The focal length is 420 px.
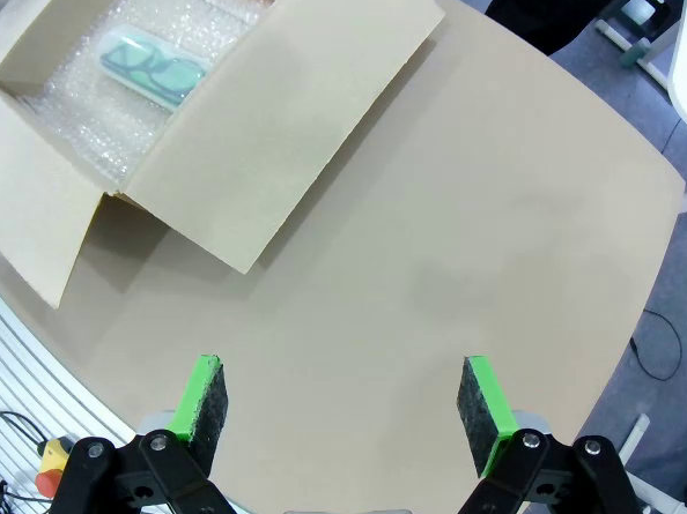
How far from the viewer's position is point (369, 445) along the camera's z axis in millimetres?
372

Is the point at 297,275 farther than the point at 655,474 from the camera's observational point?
No

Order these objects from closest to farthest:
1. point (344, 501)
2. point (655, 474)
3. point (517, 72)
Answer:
point (344, 501)
point (517, 72)
point (655, 474)

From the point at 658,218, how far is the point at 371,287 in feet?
1.175

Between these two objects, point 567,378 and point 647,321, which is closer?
point 567,378

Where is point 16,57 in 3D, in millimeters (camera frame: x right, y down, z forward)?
(-364, -224, 322)

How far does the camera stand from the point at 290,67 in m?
0.329

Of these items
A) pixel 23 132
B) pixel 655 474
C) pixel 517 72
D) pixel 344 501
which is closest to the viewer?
pixel 23 132

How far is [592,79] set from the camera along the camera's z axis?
1277 mm

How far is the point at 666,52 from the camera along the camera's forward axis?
1.271 meters

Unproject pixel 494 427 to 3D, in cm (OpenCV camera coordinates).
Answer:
(4.0, 4.5, 9.9)

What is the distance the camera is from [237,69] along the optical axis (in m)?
0.311

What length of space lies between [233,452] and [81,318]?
0.697ft

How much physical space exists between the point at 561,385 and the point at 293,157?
34.8cm

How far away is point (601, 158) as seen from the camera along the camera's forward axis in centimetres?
40.3

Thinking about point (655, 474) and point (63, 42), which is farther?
point (655, 474)

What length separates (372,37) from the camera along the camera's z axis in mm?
355

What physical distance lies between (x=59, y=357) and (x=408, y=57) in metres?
0.485

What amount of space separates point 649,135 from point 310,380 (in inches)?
63.57

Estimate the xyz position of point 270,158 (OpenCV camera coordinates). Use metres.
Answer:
(-0.062, -0.082, 0.341)

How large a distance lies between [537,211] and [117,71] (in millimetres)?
475

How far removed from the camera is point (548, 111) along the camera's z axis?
40.7cm

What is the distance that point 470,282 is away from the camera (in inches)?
15.31
